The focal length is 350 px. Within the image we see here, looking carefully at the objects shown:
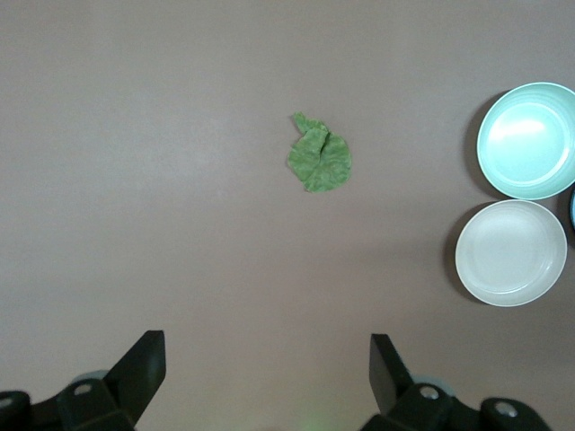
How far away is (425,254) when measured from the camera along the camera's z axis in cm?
64.8

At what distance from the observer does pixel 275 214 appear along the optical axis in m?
0.644

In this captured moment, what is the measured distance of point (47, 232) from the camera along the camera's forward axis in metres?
0.657

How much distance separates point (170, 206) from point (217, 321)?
0.784 feet

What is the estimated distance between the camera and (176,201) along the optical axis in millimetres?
644

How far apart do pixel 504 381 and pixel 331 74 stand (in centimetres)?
67.5

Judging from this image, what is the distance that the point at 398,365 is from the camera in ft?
0.397

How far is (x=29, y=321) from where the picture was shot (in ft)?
2.241

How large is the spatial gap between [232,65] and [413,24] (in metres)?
0.320

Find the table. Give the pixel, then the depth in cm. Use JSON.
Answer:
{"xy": [266, 368], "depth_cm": 68.7}

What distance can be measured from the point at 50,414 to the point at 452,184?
653 mm

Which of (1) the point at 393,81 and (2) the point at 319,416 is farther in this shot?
(2) the point at 319,416

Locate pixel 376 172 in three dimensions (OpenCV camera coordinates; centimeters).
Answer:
(15.6, -8.4, 62.9)

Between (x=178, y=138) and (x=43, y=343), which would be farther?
(x=43, y=343)

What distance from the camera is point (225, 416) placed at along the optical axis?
704 mm

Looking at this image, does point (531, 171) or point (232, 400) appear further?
point (232, 400)

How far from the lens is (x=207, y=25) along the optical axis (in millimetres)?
599

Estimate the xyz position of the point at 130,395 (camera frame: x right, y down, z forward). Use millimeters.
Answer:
(-55, 60, 118)
